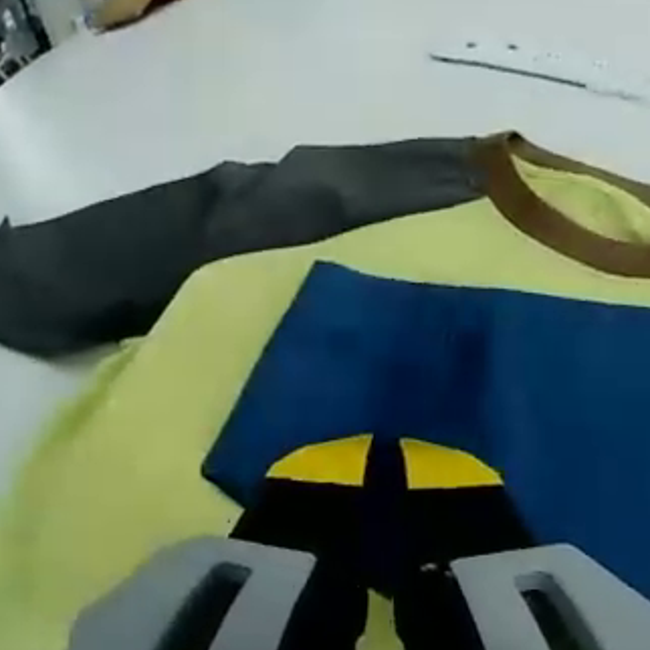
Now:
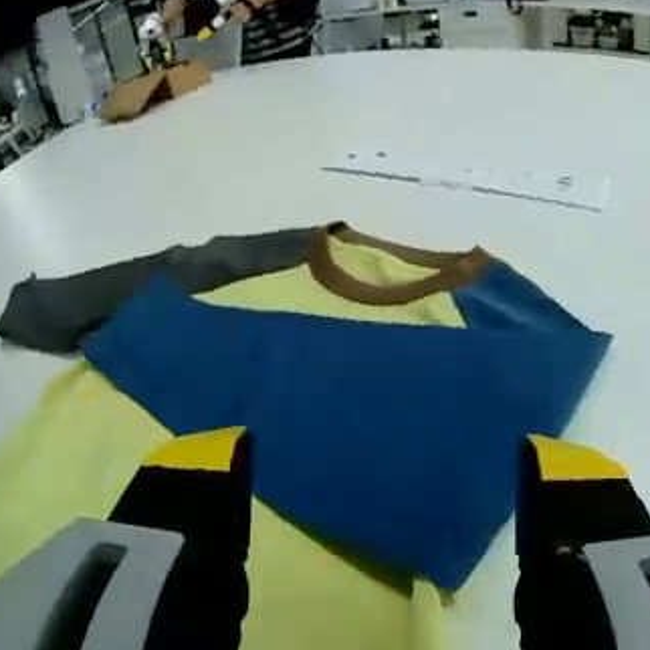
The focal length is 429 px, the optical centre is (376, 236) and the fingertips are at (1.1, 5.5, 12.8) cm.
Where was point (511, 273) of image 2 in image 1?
out of view
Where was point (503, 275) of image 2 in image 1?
out of view
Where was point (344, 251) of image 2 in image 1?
[546, 181]
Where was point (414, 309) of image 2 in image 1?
out of view
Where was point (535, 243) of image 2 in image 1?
out of view
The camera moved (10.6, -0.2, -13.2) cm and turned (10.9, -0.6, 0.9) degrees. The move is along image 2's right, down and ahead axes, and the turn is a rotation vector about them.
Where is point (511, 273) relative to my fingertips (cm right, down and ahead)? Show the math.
Same point in image 1: out of view, so can't triangulate
Depth by eye ≈ 26.7 cm
Right of the camera ≈ 8.7 cm
Down from the camera ≈ 2.4 cm
Offset = (right, down, depth) - fingertips = (8.7, 2.4, 26.7) - (1.1, 5.5, 12.8) = (7.6, -3.1, 13.9) cm
Would the fingertips close on that exact spot? no
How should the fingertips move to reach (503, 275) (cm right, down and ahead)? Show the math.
Same point in image 1: out of view, so can't triangulate
Depth by eye ≈ 26.7 cm
Right of the camera ≈ 8.2 cm
Down from the camera ≈ 2.5 cm
Offset = (right, down, depth) - fingertips = (8.2, 2.5, 26.7) - (1.1, 5.5, 12.8) = (7.1, -3.0, 13.9) cm
Would the fingertips close on that exact spot? no
